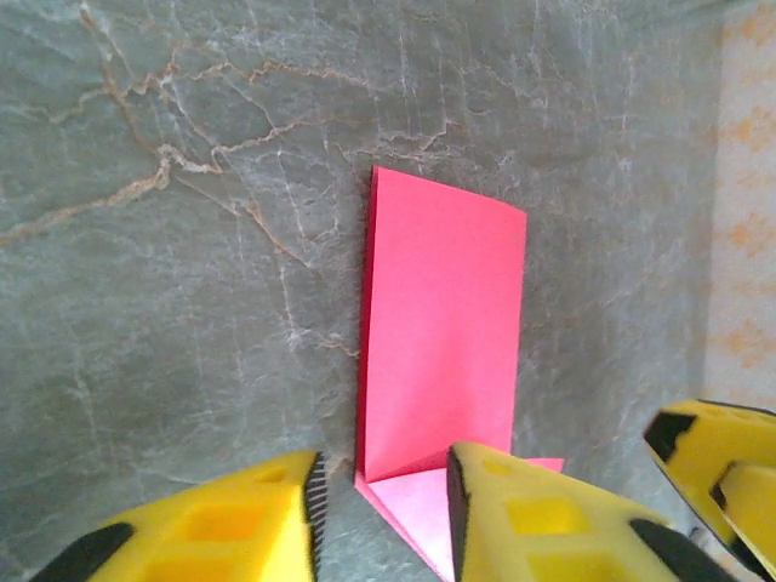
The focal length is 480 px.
**Question:** fingertips to the paper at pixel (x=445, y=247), full move in tool frame pls
**Answer:** 0.020 m to the right, then 0.013 m up, then 0.089 m forward

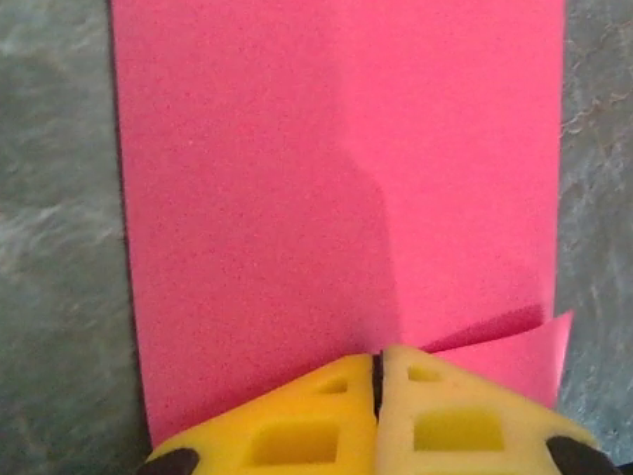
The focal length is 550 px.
**Question:** fingertips to the paper at pixel (x=337, y=3), full move in tool frame pls
**Answer:** 0.008 m to the left, then 0.058 m up, then 0.020 m forward

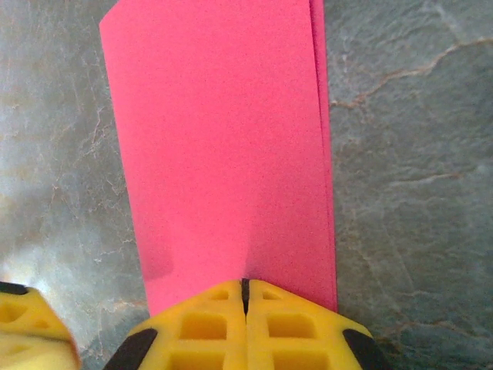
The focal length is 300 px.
**Question:** fingertips to the paper at pixel (x=218, y=81), full move in tool frame pls
**Answer:** 0.009 m to the left, then 0.061 m up, then 0.023 m forward

